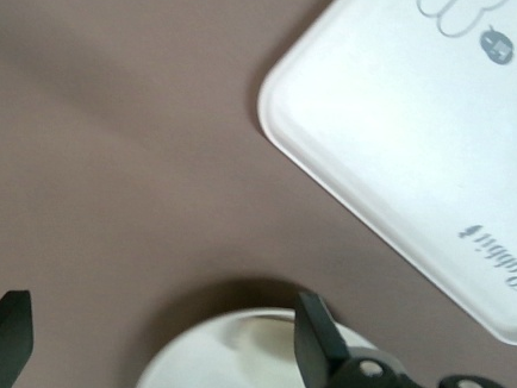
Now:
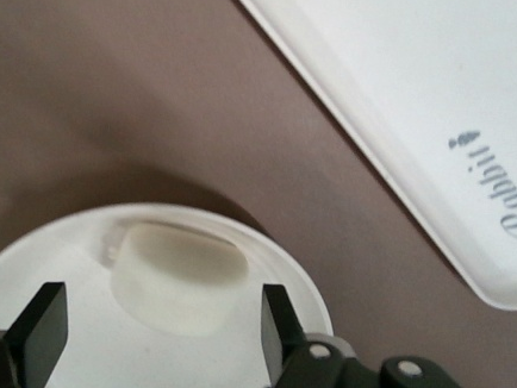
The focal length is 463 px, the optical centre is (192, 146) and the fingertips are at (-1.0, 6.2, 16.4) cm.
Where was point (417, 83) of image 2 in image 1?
[431, 200]
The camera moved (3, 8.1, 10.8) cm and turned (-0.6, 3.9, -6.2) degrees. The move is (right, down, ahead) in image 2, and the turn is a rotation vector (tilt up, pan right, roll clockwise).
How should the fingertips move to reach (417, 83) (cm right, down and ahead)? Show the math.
In image 1: (431, 200)
Lens distortion: small
Without the rotation = (431, 200) rotated by (0.6, -3.9, 6.2) degrees = (386, 216)
Shift in y = 216 - 83 = 133 px
Pixels from centre = 216 - 146 = 70 px
Depth = (focal length · move down - pixels from centre · move ahead) / shift = (463 · 8.1 - 70 · 10.8) / 133 = (3750.3 - 756) / 133 = 2994.3 / 133 = 22.5 cm
Right of the camera = (x - centre x) · depth / focal length = (417 - 192) · 22.5 / 463 = 10.9 cm
Down from the camera = (y - centre y) · depth / focal length = (83 - 146) · 22.5 / 463 = -3.1 cm
From the fingertips = (right, down, depth) - fingertips = (10.9, -3.1, 22.5) - (-1.0, 6.2, 16.4) = (11.9, -9.3, 6.1) cm
Would closing now pinch that exact spot? no
